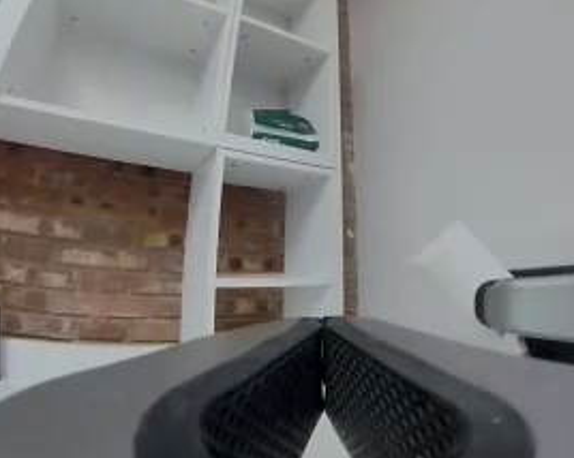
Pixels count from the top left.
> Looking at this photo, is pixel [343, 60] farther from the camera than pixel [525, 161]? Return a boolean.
true
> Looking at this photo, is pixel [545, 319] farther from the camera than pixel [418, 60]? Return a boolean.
false
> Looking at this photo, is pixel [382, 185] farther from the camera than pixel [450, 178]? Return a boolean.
true
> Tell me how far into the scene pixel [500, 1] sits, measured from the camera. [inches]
25.3 in
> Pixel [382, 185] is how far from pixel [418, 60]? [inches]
17.7 in
